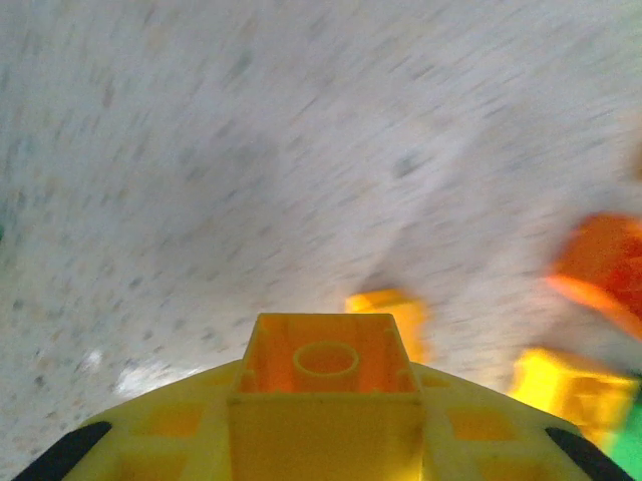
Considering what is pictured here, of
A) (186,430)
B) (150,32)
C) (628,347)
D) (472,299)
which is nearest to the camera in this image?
(186,430)

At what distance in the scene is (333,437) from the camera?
2.45 inches

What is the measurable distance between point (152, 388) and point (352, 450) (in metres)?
0.095

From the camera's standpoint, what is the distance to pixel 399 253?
14.3cm

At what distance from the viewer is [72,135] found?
0.375 ft

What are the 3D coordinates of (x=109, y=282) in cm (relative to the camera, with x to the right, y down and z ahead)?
(-6.7, 1.3, 12.4)

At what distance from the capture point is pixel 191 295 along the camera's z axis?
130mm

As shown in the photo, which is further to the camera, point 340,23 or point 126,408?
point 340,23

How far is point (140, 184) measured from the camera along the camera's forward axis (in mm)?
121

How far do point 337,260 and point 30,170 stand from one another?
0.324ft

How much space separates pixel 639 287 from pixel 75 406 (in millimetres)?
203

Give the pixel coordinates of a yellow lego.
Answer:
(323,376)

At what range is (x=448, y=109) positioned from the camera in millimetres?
138

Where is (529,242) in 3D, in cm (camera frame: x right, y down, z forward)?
(8.3, 0.1, 15.5)

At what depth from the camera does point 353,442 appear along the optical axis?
0.063 metres

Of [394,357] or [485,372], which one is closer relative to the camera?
[394,357]

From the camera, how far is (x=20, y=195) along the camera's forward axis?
11.4 centimetres
